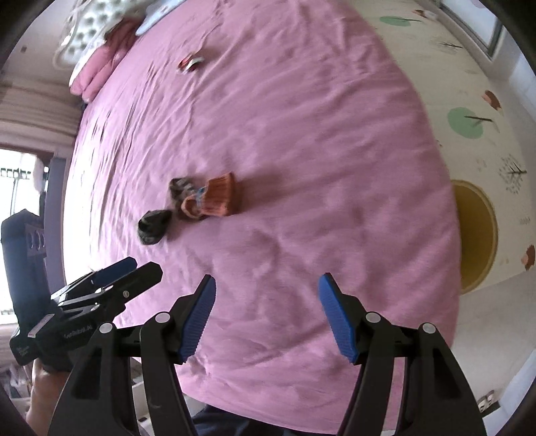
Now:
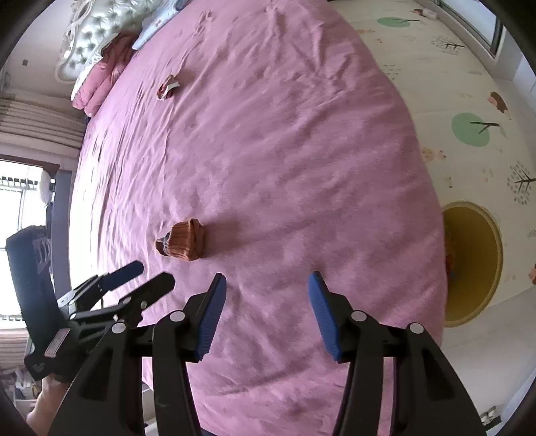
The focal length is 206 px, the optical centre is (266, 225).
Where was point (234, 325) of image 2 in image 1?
[273, 279]
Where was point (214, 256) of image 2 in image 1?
[252, 210]
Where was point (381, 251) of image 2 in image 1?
[407, 198]
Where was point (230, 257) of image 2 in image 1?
[270, 208]
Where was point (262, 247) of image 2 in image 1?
[303, 196]
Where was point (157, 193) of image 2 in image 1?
[180, 157]
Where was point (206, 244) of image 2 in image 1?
[243, 199]
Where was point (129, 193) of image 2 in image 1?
[142, 163]
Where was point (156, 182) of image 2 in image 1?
[178, 147]
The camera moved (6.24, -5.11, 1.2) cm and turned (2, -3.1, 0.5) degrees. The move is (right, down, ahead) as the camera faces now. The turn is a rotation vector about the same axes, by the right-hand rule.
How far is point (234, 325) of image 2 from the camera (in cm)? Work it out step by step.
Same point in image 1: (273, 279)
Lens distortion: too large to triangulate
Depth by eye ≈ 23.7 cm
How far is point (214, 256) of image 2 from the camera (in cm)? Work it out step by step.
Same point in image 1: (252, 210)
Lens distortion: small
Corrected for the turn = (252, 210) rotated by (-2, 3.1, -0.5) degrees = (263, 217)
Parallax in x = 263 - 214 = 49 px
Pixels from centre = 263 - 266 = -3 px
Depth = (focal length * move right - pixels from centre * move ahead) / parallax = (206 * 6.24 - (-3) * 1.2) / 49 = (1285.44 - (-3.6)) / 49 = 1289.04 / 49 = 26.3 cm
